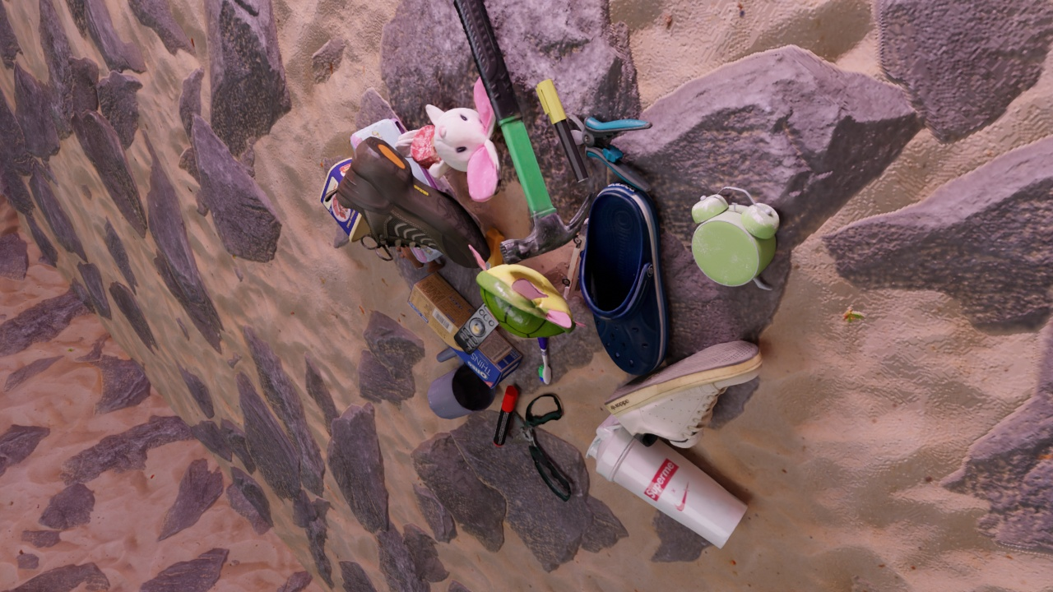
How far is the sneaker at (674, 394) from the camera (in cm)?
92.6
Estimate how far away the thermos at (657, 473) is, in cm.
103.5
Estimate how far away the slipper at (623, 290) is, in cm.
91.9
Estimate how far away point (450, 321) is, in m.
1.188
